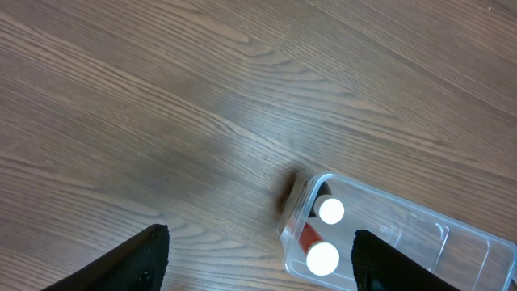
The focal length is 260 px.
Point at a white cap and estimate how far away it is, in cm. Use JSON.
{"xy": [321, 254], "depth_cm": 27.0}
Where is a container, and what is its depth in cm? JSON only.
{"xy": [467, 255], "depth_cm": 46.5}
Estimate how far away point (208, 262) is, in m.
0.392
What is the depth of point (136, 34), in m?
0.357
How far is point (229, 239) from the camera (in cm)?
39.4
